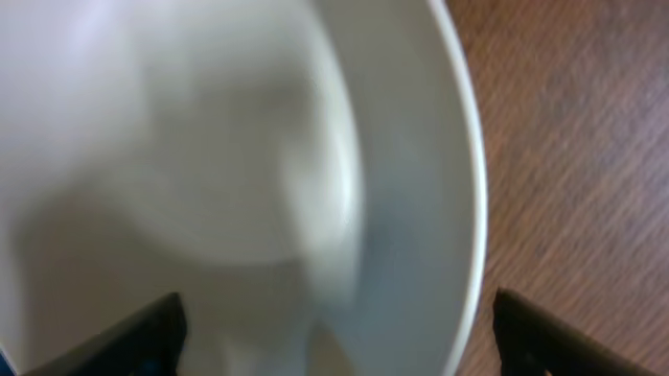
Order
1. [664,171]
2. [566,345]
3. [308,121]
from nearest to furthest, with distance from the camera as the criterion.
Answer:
[566,345], [664,171], [308,121]

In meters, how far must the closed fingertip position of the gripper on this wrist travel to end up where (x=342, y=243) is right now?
0.04

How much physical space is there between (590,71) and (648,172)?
0.101 feet

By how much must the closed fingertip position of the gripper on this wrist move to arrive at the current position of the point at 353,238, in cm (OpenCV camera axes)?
(0.8, -1.6, 3.0)

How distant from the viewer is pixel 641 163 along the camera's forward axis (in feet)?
0.29

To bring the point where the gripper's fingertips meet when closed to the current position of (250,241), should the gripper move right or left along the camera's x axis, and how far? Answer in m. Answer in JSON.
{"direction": "left", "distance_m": 0.034}

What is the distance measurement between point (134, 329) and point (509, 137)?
0.11 metres

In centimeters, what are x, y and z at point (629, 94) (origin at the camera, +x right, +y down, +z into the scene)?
(7.7, -2.4, 8.7)

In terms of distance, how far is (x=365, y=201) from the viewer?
0.12 meters

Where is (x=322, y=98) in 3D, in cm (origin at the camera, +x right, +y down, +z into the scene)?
(-0.3, -3.2, 12.2)

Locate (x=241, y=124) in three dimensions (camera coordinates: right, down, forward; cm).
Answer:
(-3.5, -2.5, 13.5)

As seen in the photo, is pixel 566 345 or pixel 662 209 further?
pixel 662 209

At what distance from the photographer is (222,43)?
0.13 meters

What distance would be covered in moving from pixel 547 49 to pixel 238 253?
13.0 centimetres

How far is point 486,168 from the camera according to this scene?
10.3 cm

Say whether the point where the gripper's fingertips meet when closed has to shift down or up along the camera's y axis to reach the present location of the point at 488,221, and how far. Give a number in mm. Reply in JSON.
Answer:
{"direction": "up", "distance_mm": 24}

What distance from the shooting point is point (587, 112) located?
0.299 ft

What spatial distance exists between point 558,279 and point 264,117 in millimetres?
112

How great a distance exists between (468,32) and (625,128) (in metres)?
0.05

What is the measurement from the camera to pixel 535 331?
0.243ft

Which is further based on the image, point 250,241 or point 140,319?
point 250,241

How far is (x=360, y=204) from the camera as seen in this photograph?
123mm

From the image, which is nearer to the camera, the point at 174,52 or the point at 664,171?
the point at 664,171

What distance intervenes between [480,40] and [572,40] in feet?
0.07

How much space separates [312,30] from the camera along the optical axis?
11.9 centimetres

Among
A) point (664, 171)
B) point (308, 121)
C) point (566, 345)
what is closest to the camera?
point (566, 345)

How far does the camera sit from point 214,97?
13.7 centimetres
